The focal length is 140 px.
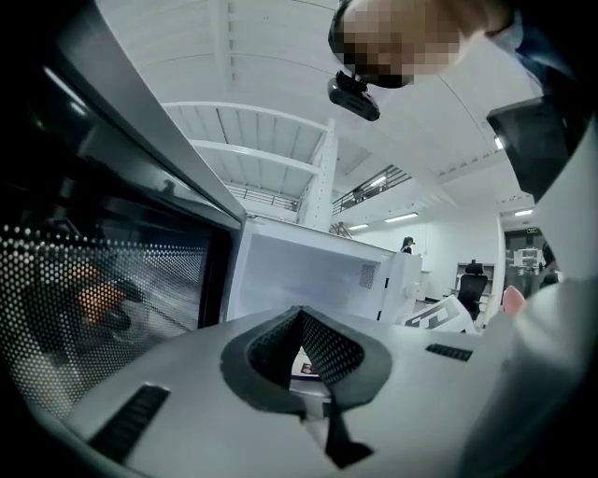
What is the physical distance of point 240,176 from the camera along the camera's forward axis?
3.763 feet

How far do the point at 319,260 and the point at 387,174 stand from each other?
15.013 feet

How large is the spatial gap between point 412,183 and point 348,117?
1984 mm

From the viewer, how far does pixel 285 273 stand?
0.478 m

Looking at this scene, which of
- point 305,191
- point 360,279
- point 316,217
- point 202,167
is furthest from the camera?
point 305,191

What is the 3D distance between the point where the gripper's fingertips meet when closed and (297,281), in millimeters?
383

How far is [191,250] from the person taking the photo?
107 millimetres

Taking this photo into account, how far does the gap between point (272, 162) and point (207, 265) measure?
36.66 inches

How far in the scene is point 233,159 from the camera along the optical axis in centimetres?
88.3

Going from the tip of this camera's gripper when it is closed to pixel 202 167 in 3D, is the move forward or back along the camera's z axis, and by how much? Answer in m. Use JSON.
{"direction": "back", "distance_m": 0.034}

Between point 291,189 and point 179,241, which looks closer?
point 179,241

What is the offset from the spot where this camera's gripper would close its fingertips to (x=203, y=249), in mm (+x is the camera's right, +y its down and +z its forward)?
(-106, -43, 17)

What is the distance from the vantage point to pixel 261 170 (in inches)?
39.45

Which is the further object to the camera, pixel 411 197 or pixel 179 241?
pixel 411 197

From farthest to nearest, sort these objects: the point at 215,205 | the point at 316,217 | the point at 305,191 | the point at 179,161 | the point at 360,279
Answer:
the point at 305,191
the point at 316,217
the point at 360,279
the point at 215,205
the point at 179,161

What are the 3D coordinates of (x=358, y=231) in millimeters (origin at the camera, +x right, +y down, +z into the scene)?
(2508, -304, 5730)

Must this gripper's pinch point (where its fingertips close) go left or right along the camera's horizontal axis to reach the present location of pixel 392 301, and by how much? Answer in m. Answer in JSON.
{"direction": "right", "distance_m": 0.202}

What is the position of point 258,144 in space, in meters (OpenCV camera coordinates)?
(-0.409, -0.950, 1.221)

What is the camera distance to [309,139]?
1.068m

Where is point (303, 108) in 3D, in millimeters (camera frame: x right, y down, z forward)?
(50, -1719, 1459)

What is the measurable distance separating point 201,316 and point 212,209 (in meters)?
0.131

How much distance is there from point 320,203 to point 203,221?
80.2cm

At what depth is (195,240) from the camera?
0.362 ft

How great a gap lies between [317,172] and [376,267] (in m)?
0.759

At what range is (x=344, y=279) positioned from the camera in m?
0.403

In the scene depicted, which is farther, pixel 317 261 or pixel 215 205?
pixel 317 261

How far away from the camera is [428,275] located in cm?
264.1
